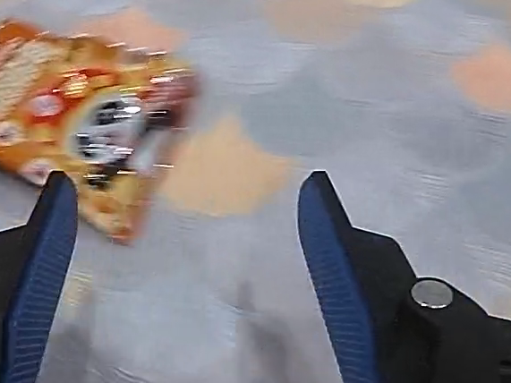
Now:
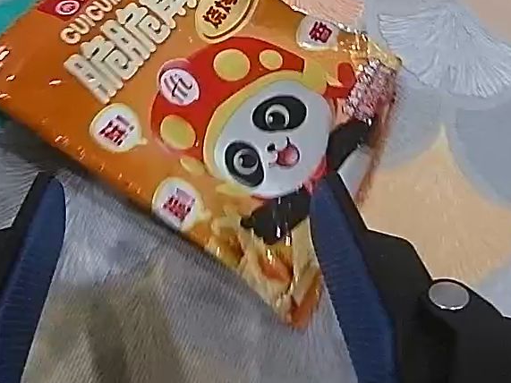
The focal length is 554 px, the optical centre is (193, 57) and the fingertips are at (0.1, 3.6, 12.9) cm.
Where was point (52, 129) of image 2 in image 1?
out of view
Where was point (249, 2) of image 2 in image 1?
[88, 46]
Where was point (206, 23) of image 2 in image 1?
[61, 64]
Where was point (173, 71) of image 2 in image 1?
[39, 96]
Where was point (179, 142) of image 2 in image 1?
[44, 137]
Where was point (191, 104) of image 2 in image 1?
[51, 114]
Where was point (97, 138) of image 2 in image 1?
out of view
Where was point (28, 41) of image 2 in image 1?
out of view
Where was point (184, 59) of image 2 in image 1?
[47, 88]
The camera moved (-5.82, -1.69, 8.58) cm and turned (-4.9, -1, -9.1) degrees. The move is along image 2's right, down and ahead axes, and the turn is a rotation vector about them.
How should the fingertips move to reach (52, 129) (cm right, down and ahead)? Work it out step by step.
Same point in image 1: out of view, so can't triangulate
Estimated depth ≈ 13.6 cm
Right of the camera = (x − centre x) × depth ÷ focal length = (52 − 193) × 13.6 ÷ 554 = -3.5 cm
Down from the camera = (y − centre y) × depth ÷ focal length = (129 − 57) × 13.6 ÷ 554 = 1.8 cm
From the fingertips = (right, down, depth) − fingertips = (-3.5, 1.8, 13.6) − (0.1, 3.6, 12.9) = (-3.6, -1.8, 0.7) cm
Between the fingers? maybe
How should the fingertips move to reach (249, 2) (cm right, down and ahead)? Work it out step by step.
Same point in image 1: (88, 46)
Lens distortion: small
Without the rotation = (88, 46) rotated by (4.9, 1, 9.1) degrees = (104, -17)
Parallax in x = 104 − 249 = -145 px
Pixels from centre = 104 − 193 = -89 px
Depth = (focal length × move right − pixels from centre × move ahead) ÷ parallax = (554 × (-5.82) − (-89) × 8.58) ÷ (-145) = (-3224.28 − (-763.62)) ÷ (-145) = -2460.66 ÷ (-145) = 17.0 cm
Right of the camera = (x − centre x) × depth ÷ focal length = (249 − 193) × 17.0 ÷ 554 = 1.7 cm
Down from the camera = (y − centre y) × depth ÷ focal length = (2 − 57) × 17.0 ÷ 554 = -1.7 cm
From the fingertips = (right, down, depth) − fingertips = (1.7, -1.7, 17.0) − (0.1, 3.6, 12.9) = (1.6, -5.3, 4.1) cm
Between the fingers? no
